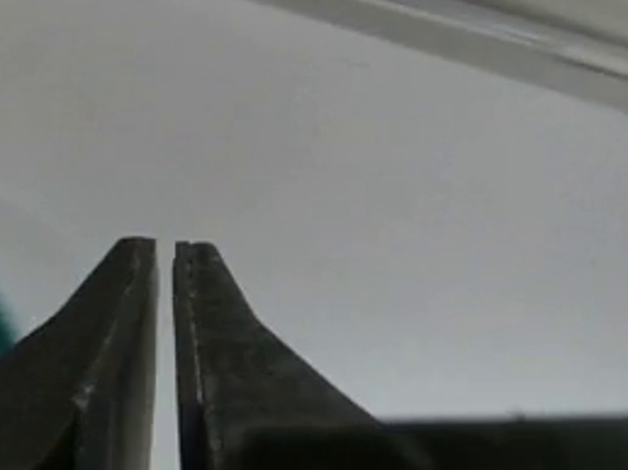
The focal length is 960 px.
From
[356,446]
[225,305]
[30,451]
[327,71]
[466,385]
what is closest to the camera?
[356,446]

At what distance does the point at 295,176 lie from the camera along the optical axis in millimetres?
414

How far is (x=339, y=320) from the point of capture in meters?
0.387

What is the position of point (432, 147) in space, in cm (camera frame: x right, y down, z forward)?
(5.1, -3.9, 42.7)

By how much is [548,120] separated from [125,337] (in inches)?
14.37

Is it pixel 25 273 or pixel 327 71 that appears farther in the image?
pixel 327 71

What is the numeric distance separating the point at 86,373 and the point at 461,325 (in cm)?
31.3

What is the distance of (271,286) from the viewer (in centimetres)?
39.0

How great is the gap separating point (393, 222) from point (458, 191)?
3.3 cm

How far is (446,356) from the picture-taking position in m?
0.385

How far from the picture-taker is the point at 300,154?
419 mm

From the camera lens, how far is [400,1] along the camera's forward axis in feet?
1.548

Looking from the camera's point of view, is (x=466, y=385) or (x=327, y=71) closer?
(x=466, y=385)

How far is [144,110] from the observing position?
0.421 metres

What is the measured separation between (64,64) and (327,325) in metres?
0.170

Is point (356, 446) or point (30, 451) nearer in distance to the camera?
point (356, 446)

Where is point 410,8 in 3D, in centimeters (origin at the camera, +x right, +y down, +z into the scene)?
(4.7, -11.1, 46.9)

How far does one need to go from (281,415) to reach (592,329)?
33.5 centimetres

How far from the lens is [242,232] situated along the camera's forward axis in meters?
0.399

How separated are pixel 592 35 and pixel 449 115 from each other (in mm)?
103

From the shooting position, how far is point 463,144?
42.9 cm

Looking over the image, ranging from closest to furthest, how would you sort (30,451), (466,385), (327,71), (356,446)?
(356,446) → (30,451) → (466,385) → (327,71)

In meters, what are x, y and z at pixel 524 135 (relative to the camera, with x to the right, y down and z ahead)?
(0.093, -0.045, 0.435)
